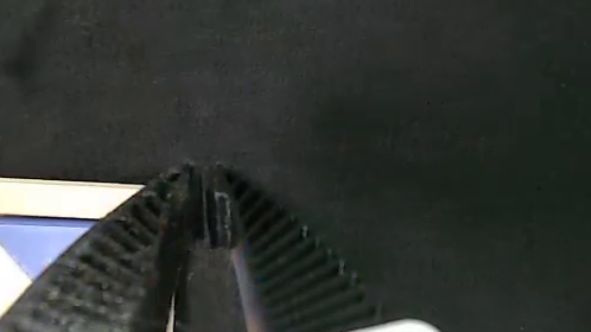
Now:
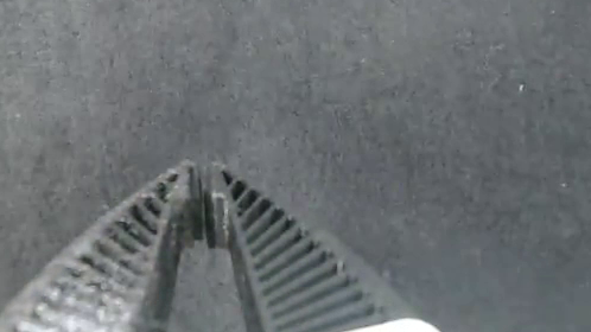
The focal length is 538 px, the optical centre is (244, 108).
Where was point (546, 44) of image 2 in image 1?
out of view
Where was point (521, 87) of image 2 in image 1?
out of view
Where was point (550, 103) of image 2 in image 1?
out of view
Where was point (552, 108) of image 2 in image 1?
out of view
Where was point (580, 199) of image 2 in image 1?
out of view
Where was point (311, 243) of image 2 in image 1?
on the gripper
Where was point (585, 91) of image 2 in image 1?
out of view
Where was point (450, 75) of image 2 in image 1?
out of view
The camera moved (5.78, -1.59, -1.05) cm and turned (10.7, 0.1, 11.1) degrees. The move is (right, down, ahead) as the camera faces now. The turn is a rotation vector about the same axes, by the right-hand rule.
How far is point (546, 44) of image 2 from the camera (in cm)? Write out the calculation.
Match in image 1: out of view, so can't triangulate
Depth by eye ≈ 17.3 cm
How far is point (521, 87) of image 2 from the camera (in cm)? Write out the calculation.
Match in image 1: out of view, so can't triangulate
Depth by eye ≈ 17.2 cm
